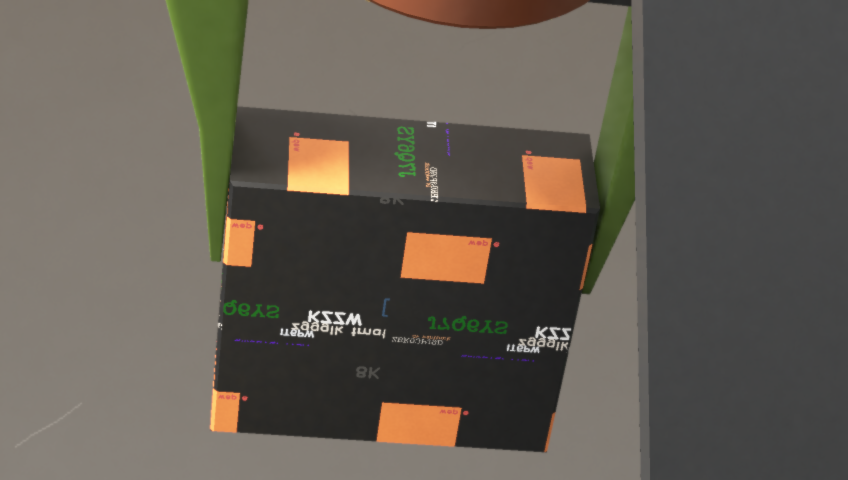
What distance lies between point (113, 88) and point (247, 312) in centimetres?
47.1

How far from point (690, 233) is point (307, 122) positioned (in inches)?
6.67

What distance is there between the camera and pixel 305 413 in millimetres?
505

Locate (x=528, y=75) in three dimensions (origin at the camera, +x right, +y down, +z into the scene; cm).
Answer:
(4.4, -7.0, 92.2)

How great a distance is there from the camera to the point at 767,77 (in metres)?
0.309

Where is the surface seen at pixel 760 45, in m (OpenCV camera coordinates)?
(0.047, -0.027, 0.305)

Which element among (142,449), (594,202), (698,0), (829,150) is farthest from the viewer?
(142,449)

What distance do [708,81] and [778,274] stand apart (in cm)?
4.0

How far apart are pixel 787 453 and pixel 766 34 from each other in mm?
86

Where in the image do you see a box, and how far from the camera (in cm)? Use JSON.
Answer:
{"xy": [400, 279], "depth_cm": 47.9}

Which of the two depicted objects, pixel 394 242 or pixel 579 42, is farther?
pixel 579 42

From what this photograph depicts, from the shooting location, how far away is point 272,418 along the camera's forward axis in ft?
1.659

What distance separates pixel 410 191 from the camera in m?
0.466

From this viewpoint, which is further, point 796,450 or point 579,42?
point 579,42

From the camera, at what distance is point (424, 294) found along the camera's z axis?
0.482 metres

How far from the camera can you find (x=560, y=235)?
47.3 cm

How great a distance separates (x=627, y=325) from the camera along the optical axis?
80.2cm

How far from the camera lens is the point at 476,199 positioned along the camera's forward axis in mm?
466
